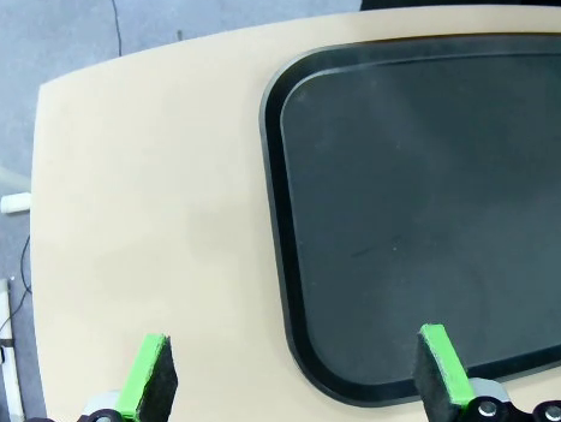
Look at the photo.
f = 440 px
Weighing the spot at (264, 194) against the spot at (100, 40) for camera distance, the nearer is the spot at (264, 194).
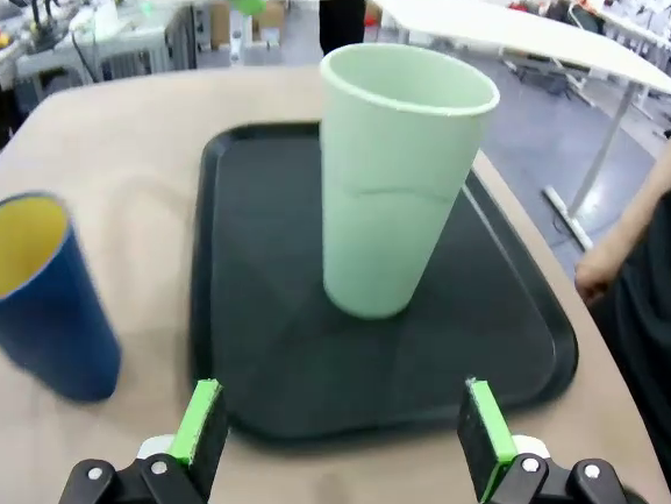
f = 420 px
Weighing the spot at (109, 120) against the spot at (68, 58) for camera distance, the nearer is the spot at (109, 120).
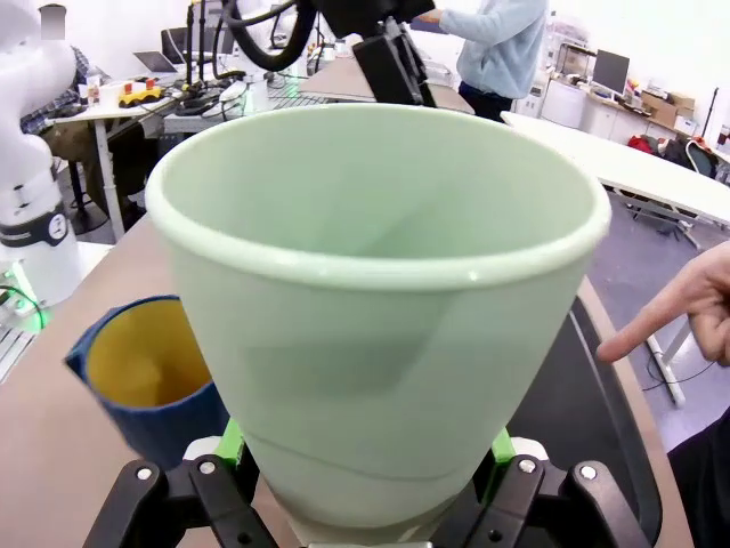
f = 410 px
Weighing the spot at (567, 186) against the spot at (232, 300) for camera distance, the nearer is the spot at (232, 300).
